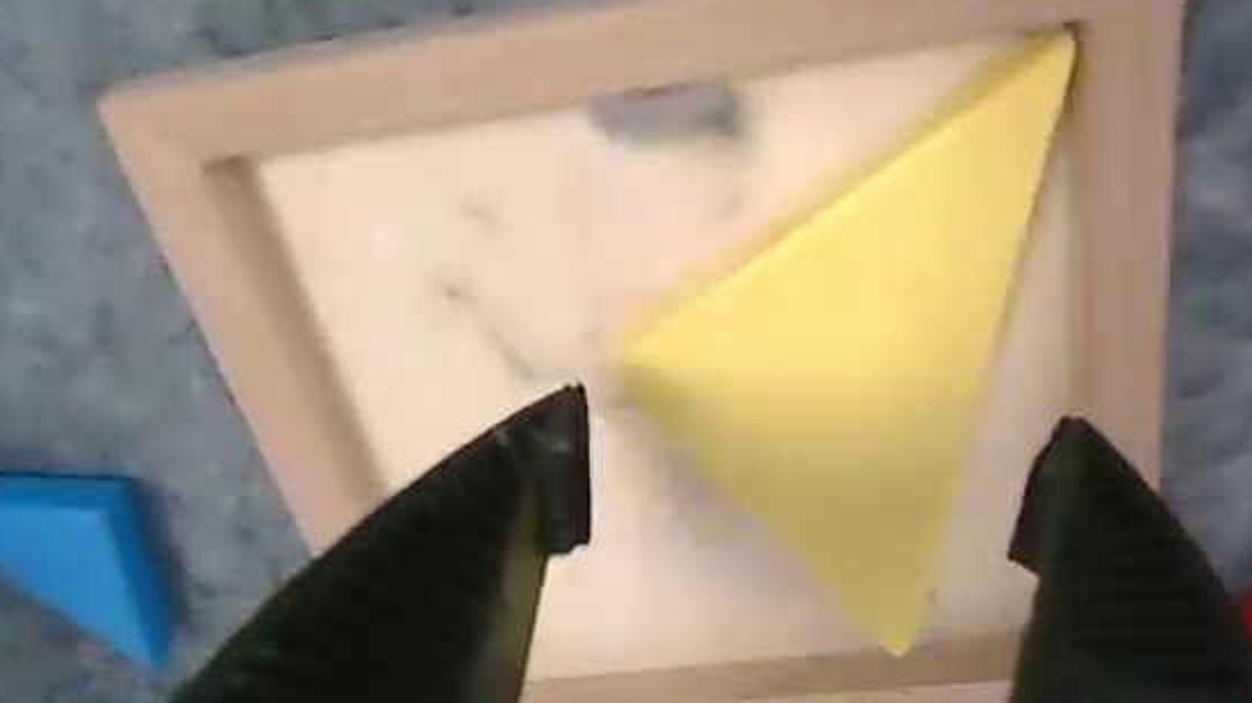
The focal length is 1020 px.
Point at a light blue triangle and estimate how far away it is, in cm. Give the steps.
Position in the image: (46, 544)
Edges: (32, 593), (105, 474)
Span in pixels = sqrt((105 - 32)^2 + (593 - 474)^2) = 140 px
Physical span: about 2.2 cm
Depth = focal length * physical span / span in pixels = 1020 * 2.2 / 140 = 16.0 cm
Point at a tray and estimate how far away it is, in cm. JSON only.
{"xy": [618, 55], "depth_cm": 11.7}
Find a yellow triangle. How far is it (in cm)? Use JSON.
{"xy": [888, 374], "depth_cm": 14.0}
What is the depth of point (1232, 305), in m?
0.14
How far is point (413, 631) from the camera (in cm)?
8.8
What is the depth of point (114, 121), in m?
0.13
